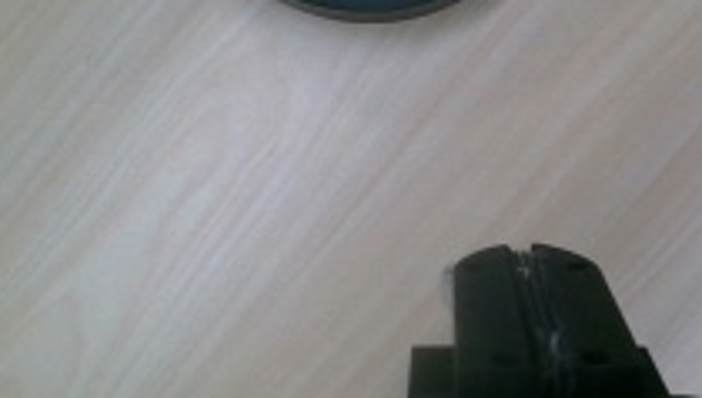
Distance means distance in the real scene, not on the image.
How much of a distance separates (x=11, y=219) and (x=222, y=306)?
0.085 m

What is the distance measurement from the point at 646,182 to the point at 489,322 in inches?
8.41

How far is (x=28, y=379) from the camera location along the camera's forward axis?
0.302m

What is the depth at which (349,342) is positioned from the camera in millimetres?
291

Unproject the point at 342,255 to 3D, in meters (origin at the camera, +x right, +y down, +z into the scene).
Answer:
(-0.003, 0.023, 0.289)

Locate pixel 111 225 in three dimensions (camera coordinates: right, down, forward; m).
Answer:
(-0.090, 0.011, 0.294)

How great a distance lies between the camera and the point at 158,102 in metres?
0.289

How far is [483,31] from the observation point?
0.277m

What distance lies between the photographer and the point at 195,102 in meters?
0.288

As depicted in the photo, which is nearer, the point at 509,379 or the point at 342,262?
the point at 509,379

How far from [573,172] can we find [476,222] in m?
0.043

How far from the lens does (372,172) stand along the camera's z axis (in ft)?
0.934

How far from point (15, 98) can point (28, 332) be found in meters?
0.090

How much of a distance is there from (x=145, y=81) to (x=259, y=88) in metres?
0.042

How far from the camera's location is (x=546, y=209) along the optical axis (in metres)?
0.281

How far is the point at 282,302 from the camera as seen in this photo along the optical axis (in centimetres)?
29.2

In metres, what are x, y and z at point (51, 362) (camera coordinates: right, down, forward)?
(-0.117, 0.066, 0.301)

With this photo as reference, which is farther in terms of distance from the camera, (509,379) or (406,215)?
(406,215)

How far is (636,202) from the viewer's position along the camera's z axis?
0.911ft

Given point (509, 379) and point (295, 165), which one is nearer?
point (509, 379)

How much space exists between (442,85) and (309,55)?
0.051 m
